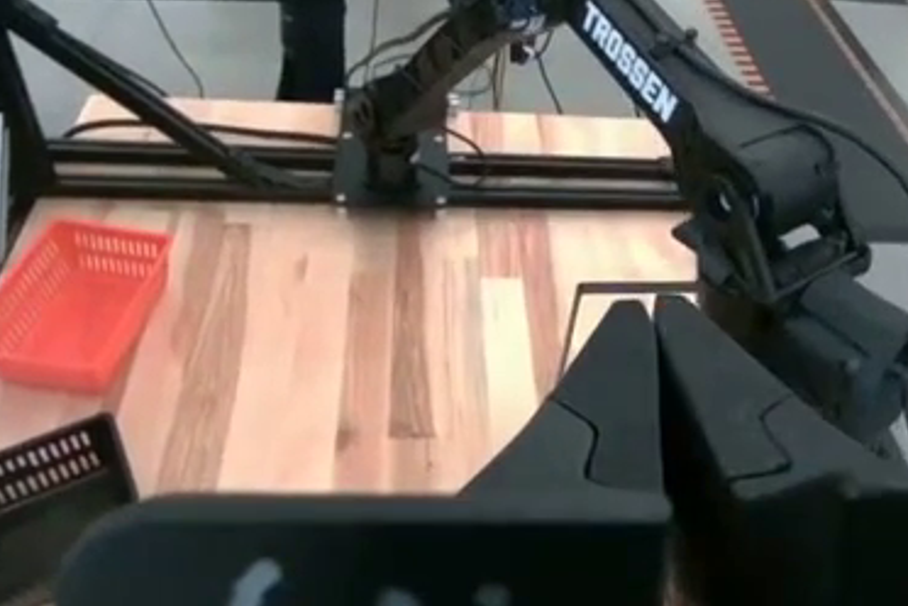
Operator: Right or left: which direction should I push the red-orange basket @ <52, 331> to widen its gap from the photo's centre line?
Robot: left
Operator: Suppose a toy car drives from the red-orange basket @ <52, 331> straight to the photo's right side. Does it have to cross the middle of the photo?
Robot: yes
